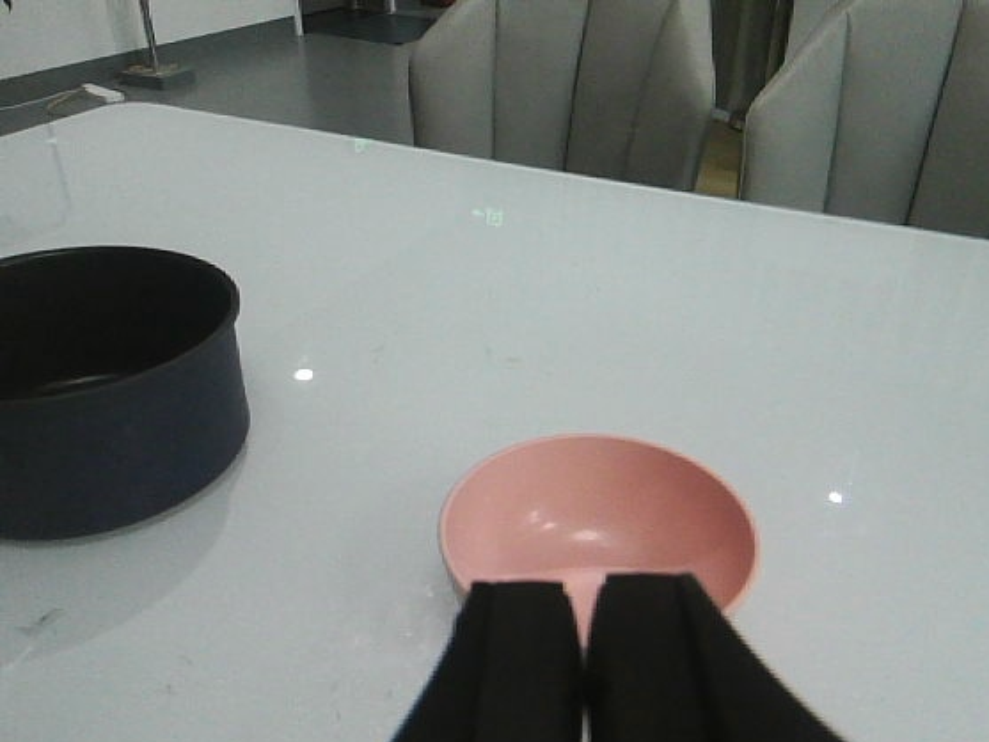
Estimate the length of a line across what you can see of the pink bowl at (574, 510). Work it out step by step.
True span: about 13.1 cm
Edges: (445, 562), (742, 503)
Apparent span = sqrt((742 - 445)^2 + (562 - 503)^2) = 303 px
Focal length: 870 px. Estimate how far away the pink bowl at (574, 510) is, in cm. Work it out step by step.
Distance from the camera = focal length * true span / apparent span = 870 * 13.1 / 303 = 37.6 cm
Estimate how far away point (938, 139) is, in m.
1.206
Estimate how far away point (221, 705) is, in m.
0.356
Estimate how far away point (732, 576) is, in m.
0.374
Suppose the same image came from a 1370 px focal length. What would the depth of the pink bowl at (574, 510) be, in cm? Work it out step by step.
Distance from the camera = focal length * true span / apparent span = 1370 * 13.1 / 303 = 59.2 cm
